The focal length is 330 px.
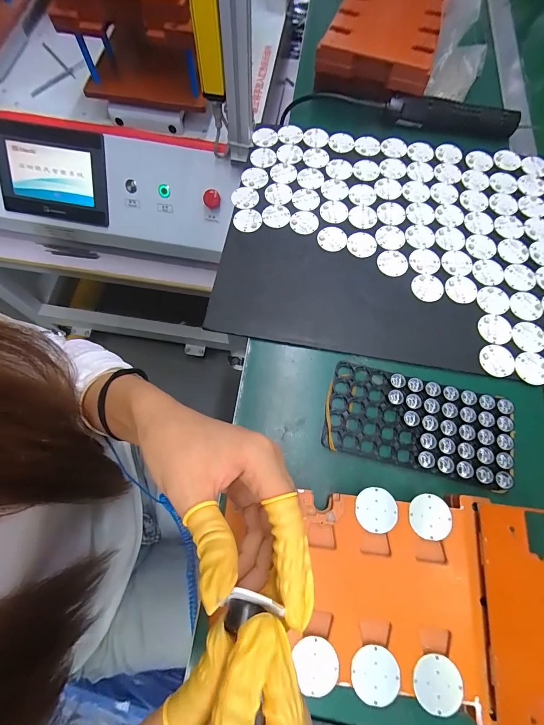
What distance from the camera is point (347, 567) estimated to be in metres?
0.305

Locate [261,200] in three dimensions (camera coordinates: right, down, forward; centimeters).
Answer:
(-1.6, -22.9, 47.0)

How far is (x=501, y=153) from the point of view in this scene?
20.11 inches

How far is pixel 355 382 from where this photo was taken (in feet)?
1.269

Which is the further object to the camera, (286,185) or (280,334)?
(286,185)

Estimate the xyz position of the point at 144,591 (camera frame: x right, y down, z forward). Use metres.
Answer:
(-0.168, 0.302, 0.437)

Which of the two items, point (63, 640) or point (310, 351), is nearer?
point (63, 640)

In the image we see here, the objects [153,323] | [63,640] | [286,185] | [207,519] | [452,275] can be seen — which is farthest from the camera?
[153,323]

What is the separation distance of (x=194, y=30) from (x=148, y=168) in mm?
209

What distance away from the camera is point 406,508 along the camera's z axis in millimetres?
320

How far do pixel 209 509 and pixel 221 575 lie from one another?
0.105 ft

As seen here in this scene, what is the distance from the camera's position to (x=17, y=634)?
22.4 centimetres

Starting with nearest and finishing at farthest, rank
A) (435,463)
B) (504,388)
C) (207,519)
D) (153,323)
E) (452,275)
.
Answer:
(207,519) < (435,463) < (504,388) < (452,275) < (153,323)

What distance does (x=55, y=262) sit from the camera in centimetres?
69.9

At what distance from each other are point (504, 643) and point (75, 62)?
97.5cm

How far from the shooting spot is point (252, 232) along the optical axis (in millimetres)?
456

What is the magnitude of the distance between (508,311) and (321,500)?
12.84 inches

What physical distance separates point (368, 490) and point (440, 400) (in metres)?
0.134

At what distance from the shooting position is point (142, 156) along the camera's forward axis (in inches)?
22.25

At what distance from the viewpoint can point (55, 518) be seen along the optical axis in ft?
0.991

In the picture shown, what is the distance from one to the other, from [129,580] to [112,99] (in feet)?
2.345

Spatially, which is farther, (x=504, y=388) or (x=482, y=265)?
(x=482, y=265)

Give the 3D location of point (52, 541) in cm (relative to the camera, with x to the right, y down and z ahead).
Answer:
(-20.0, 16.3, 29.8)
